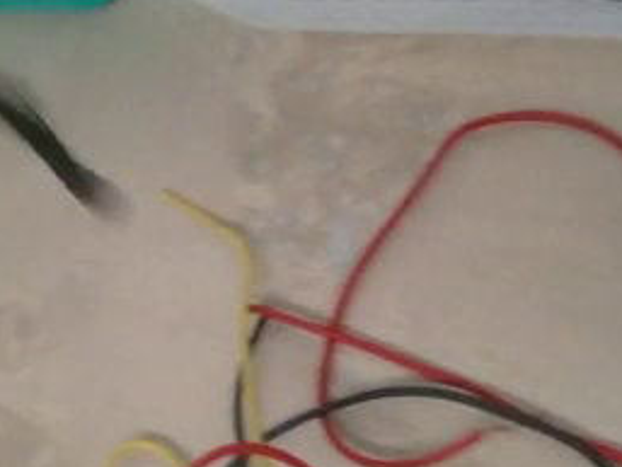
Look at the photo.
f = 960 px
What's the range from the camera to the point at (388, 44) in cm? 35.8 cm
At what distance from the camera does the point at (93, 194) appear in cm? 39.4 cm
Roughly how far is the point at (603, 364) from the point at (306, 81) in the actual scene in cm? 15.2 cm
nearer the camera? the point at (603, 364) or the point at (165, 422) the point at (603, 364)
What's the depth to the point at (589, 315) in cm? 29.4 cm
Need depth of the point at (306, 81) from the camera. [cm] 36.7 cm
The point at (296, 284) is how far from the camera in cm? 33.9 cm
